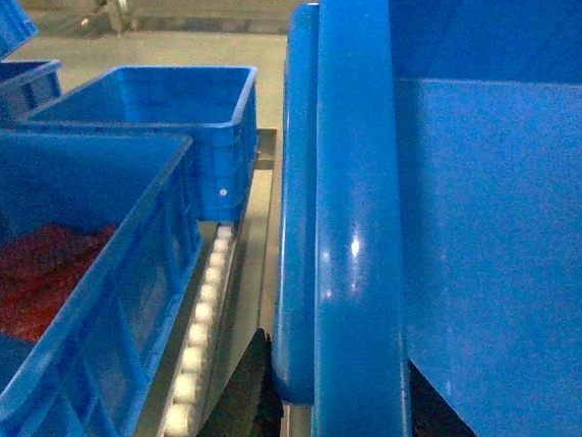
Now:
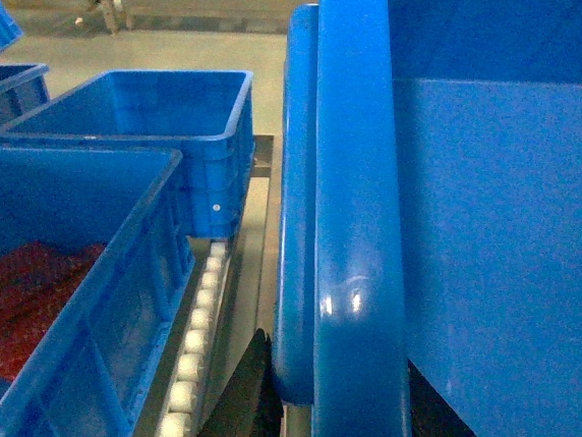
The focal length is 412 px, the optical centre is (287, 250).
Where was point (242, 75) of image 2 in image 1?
[247, 71]
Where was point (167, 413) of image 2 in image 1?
[179, 373]
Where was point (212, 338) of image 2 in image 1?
[219, 311]
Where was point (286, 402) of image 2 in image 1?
on the gripper
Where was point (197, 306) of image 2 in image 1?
[206, 282]
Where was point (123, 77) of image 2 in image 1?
[132, 73]
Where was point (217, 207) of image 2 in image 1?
[223, 191]
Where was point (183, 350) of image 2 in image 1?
[193, 320]
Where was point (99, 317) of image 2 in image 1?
[121, 276]
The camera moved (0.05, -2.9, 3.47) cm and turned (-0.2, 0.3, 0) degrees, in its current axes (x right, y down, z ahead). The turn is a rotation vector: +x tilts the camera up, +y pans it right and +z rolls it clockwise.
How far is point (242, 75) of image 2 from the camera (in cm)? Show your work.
Match in image 1: (247, 71)
Lens distortion: small
Without the rotation = (247, 71) rotated by (0.2, -0.3, 0) degrees = (245, 69)
Parallax in y = 69 - 75 = -6 px, too small to triangulate
Depth by eye ≈ 84.4 cm
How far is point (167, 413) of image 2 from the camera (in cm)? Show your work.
Match in image 1: (179, 373)
Lens distortion: small
Without the rotation = (179, 373) rotated by (0.2, -0.3, 0) degrees = (177, 372)
Parallax in y = 372 - 413 = -41 px
Pixels from centre = 372 - 250 = 122 px
Depth = (focal length × move down - pixels from centre × move ahead) / parallax = (412 × (-2.9) - 122 × 3.47) / (-41) = (-1194.8 - 423.34) / (-41) = -1618.14 / (-41) = 39.5 cm
